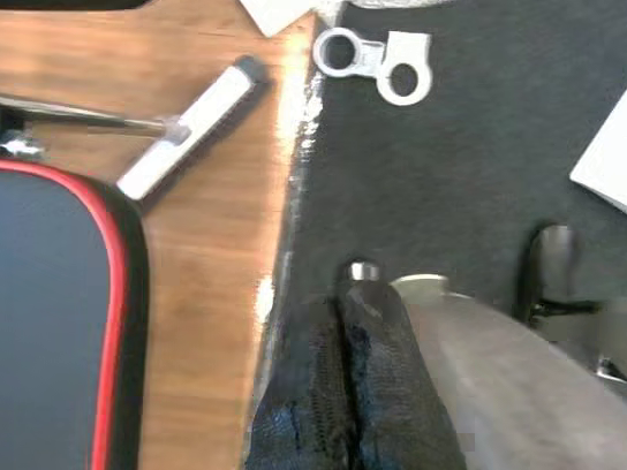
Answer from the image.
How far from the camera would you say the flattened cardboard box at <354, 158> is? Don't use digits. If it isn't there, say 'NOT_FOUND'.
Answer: NOT_FOUND
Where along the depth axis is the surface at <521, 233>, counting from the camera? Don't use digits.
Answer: Sixty-three centimetres
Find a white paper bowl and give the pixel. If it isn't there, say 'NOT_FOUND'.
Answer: NOT_FOUND
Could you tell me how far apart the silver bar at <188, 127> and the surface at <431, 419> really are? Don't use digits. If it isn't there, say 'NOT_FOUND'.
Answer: Fifty-nine centimetres
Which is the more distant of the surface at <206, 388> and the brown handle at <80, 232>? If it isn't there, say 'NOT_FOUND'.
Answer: NOT_FOUND
